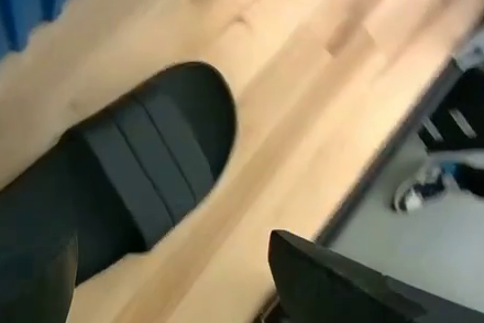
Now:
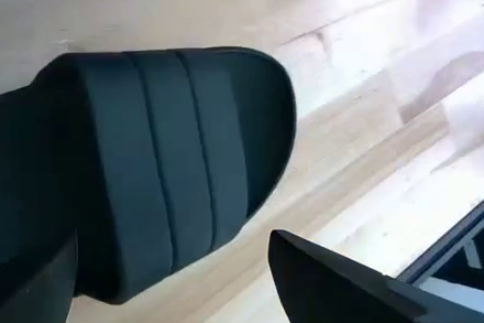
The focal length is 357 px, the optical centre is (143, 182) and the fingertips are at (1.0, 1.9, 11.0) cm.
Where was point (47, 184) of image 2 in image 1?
[87, 200]
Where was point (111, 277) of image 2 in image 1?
[140, 239]
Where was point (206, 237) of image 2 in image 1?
[190, 199]
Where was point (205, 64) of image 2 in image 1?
[153, 96]
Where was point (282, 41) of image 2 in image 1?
[211, 38]
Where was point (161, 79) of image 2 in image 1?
[129, 120]
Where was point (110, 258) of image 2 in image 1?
[135, 229]
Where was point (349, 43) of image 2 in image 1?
[267, 15]
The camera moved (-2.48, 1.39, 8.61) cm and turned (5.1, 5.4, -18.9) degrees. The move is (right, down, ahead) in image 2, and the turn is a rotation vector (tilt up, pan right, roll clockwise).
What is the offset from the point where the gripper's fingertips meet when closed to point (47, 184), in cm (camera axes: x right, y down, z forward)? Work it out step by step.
Same point in image 1: (87, 200)
Lens distortion: small
Without the rotation = (87, 200) rotated by (-5.1, -5.4, 18.9) degrees = (44, 207)
Shift in y = 207 − 184 = 23 px
Pixels from centre = 207 − 182 = 25 px
Depth = (focal length × move down − pixels from centre × move ahead) ÷ shift = (357 × 1.39 − 25 × 8.61) ÷ 23 = (496.23 − 215.25) ÷ 23 = 280.98 ÷ 23 = 12.2 cm
Right of the camera = (x − centre x) × depth ÷ focal length = (47 − 143) × 12.2 ÷ 357 = -3.3 cm
Down from the camera = (y − centre y) × depth ÷ focal length = (184 − 182) × 12.2 ÷ 357 = 0.1 cm
Offset = (right, down, depth) − fingertips = (-3.3, 0.1, 12.2) − (1.0, 1.9, 11.0) = (-4.3, -1.8, 1.2) cm
Is that point where the fingertips would close? no
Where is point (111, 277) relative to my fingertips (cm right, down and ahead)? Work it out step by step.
Same point in image 1: (140, 239)
Lens distortion: small
Without the rotation = (140, 239) rotated by (-5.1, -5.4, 18.9) degrees = (82, 262)
Shift in x = 82 − 111 = -29 px
Pixels from centre = 82 − 143 = -61 px
Depth = (focal length × move right − pixels from centre × move ahead) ÷ shift = (357 × (-2.48) − (-61) × 8.61) ÷ (-29) = (-885.36 − (-525.21)) ÷ (-29) = -360.15 ÷ (-29) = 12.4 cm
Right of the camera = (x − centre x) × depth ÷ focal length = (111 − 143) × 12.4 ÷ 357 = -1.1 cm
Down from the camera = (y − centre y) × depth ÷ focal length = (277 − 182) × 12.4 ÷ 357 = 3.3 cm
Offset = (right, down, depth) − fingertips = (-1.1, 3.3, 12.4) − (1.0, 1.9, 11.0) = (-2.1, 1.4, 1.4) cm
Is that point where the fingertips would close? maybe
